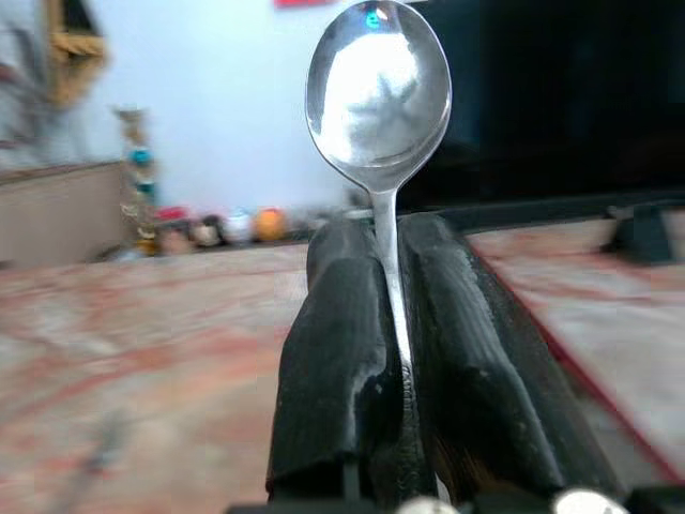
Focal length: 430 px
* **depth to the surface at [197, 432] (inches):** 13
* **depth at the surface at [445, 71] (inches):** 4
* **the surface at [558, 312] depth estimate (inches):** 17
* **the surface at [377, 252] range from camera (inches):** 3
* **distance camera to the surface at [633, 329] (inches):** 15
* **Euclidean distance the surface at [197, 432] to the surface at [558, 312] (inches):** 14
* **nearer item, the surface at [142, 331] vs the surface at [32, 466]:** surface at [32, 466]
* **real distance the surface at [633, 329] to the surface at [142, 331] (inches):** 20
